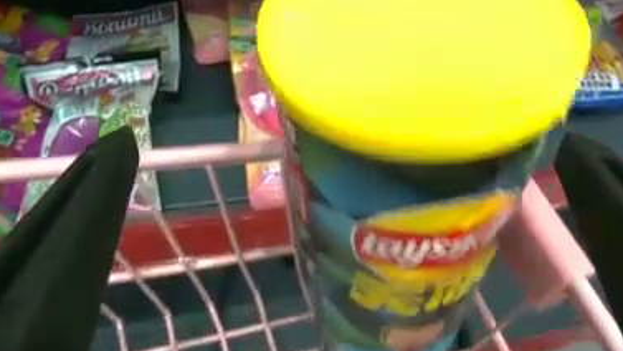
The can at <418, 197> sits 111 mm from the camera.
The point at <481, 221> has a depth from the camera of 123 mm.
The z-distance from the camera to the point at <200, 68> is 508 mm.
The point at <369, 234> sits 125 mm from the camera.
